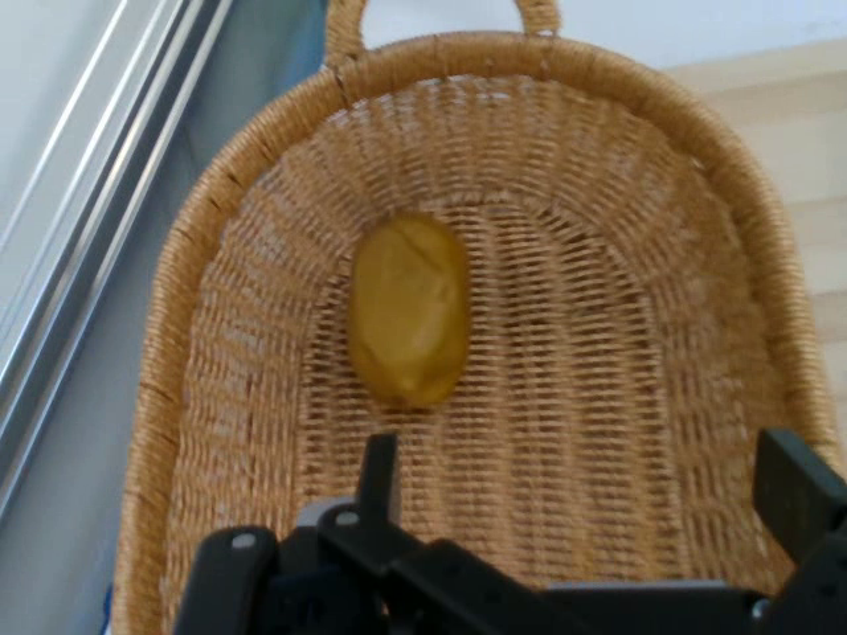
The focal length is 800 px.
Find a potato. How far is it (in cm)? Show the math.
Pixel: (409, 312)
Endpoints: (408, 212), (408, 409)
Size in the image = 409 - 212 = 197 px
Physical size ≈ 8.8 cm
Depth = focal length · physical size / size in the image = 800 · 8.8 / 197 = 35.7 cm
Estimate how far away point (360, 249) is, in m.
0.35
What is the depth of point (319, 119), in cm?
38.3
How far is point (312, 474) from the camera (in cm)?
36.9
